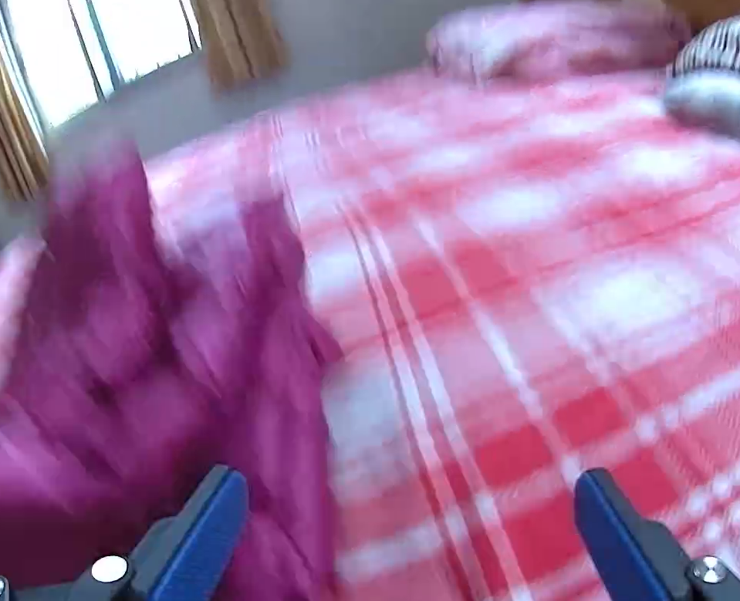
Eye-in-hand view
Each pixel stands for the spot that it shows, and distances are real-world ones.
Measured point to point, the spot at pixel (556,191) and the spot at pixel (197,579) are 15.7 in apart.
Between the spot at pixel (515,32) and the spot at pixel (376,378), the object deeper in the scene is the spot at pixel (515,32).
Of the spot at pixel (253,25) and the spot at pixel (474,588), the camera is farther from the spot at pixel (253,25).
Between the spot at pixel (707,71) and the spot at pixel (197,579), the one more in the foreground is the spot at pixel (197,579).
